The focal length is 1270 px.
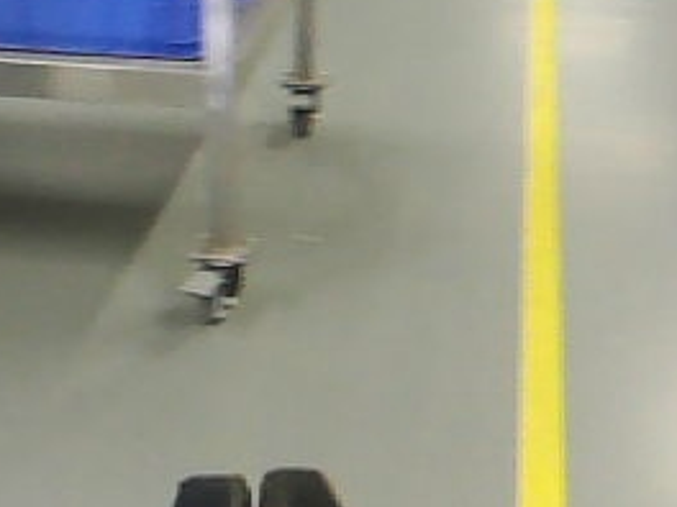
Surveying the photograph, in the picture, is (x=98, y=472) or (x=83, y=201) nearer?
(x=98, y=472)

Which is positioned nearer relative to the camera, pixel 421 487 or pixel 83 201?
pixel 421 487

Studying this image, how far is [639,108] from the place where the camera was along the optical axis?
2.740m

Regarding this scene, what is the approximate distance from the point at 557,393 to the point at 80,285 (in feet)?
2.541

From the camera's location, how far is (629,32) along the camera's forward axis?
3186 millimetres

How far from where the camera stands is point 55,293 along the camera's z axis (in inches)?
79.68

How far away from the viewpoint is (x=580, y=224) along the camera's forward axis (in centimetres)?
227.0

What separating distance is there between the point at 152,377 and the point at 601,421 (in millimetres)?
624

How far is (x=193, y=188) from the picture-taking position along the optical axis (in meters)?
2.377

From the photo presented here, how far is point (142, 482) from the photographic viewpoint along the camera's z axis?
1.601 metres

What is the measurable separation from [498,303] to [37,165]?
0.986m

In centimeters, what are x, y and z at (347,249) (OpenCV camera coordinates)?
(1.4, -0.6, 216.8)

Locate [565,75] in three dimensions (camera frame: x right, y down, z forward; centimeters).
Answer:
(50.8, -40.2, 291.7)

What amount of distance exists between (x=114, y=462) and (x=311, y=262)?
60.1 cm

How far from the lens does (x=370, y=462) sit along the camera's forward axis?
64.94 inches

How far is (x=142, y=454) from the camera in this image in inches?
64.91

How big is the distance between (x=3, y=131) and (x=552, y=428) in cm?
140.1

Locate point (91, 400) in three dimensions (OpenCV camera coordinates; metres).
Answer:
(-0.346, 0.207, 1.758)

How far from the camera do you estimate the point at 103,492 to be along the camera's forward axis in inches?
62.13

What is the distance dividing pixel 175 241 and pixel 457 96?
2.901ft
